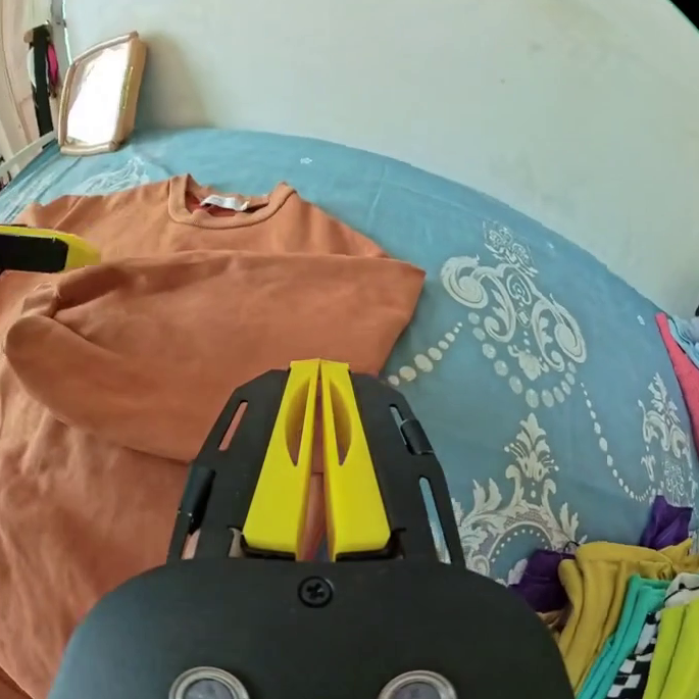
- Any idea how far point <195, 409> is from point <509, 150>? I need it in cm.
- Straight line: 66.5 centimeters.
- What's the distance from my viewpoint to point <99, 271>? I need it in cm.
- About 21.1 centimeters from the camera.
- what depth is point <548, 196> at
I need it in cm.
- It's roughly 47.6 centimeters from the lens.
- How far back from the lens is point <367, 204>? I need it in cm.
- The depth is 39.7 centimeters.
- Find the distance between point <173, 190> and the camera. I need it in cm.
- Close to 34.0 centimeters.
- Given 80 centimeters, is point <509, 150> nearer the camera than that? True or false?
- True
